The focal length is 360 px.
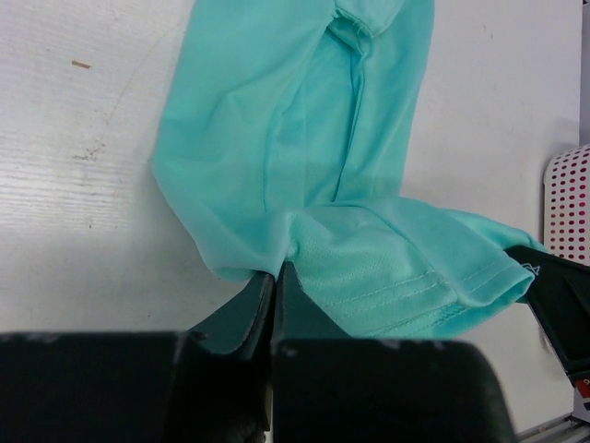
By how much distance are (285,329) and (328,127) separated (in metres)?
0.272

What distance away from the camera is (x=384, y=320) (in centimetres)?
17.9

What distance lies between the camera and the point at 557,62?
0.555 meters

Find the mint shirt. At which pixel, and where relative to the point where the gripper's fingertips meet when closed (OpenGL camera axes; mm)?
[295,138], offset (7, 89, -153)

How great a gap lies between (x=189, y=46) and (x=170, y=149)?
80 mm

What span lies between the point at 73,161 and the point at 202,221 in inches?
3.54

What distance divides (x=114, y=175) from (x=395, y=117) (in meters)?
0.249

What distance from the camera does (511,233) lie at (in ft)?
0.779

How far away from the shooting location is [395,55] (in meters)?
0.357

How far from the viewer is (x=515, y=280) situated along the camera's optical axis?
7.54 inches

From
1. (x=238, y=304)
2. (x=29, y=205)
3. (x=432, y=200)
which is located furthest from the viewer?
(x=432, y=200)

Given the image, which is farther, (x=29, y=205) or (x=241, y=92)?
(x=241, y=92)

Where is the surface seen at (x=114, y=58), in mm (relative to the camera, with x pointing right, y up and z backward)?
(-119, 111, -239)

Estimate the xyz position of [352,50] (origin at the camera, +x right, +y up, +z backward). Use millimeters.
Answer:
(56, 164, -339)

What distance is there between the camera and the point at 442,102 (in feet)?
1.355

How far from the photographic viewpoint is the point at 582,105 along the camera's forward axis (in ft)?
1.964

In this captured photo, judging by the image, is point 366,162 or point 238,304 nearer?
point 238,304

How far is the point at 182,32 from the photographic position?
0.263 meters
